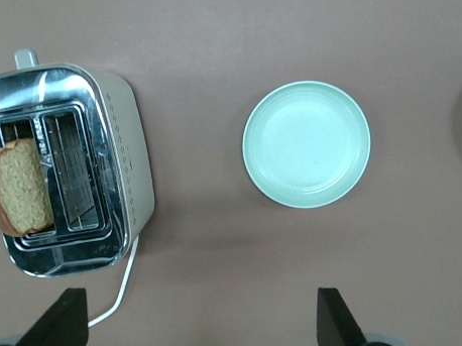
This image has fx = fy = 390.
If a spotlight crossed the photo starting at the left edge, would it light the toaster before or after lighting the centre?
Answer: before
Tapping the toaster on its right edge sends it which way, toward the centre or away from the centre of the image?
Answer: away from the centre
